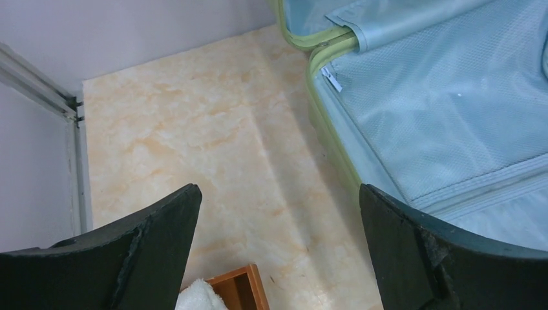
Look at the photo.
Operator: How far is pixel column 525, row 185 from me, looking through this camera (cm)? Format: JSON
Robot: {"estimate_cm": 34.7}
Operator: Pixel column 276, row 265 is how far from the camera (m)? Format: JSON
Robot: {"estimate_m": 0.341}
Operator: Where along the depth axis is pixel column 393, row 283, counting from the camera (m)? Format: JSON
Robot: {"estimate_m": 0.104}
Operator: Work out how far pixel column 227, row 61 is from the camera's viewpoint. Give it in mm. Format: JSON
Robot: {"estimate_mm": 458}
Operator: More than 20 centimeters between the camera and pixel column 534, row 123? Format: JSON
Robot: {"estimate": true}
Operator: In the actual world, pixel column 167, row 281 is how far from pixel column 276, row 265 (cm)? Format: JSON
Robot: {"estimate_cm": 25.4}
